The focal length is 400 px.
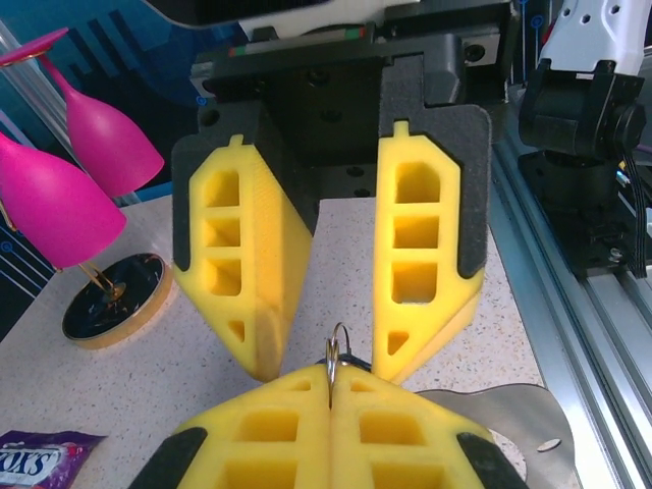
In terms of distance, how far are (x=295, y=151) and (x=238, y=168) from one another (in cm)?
3.6

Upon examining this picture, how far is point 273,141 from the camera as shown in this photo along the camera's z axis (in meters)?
0.121

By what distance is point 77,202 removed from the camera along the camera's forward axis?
0.365 m

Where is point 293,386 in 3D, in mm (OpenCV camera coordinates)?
(-6, 29, 80)

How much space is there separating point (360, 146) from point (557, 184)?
33.3 centimetres

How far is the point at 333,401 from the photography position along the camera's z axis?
7.3 cm

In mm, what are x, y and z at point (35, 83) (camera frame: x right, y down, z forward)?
(-506, -280, 682)

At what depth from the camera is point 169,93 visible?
0.703 m

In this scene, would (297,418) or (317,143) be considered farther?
(317,143)

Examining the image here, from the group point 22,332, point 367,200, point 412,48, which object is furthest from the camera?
point 22,332

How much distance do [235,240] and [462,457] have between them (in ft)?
0.257

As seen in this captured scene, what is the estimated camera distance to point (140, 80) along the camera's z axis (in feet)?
2.273

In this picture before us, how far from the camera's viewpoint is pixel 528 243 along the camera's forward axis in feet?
1.325

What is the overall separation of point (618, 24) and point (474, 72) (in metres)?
0.275

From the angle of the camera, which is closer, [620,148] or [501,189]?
[620,148]

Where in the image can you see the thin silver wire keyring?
(332, 352)

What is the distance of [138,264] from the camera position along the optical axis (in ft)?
1.898

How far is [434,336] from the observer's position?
0.092 metres
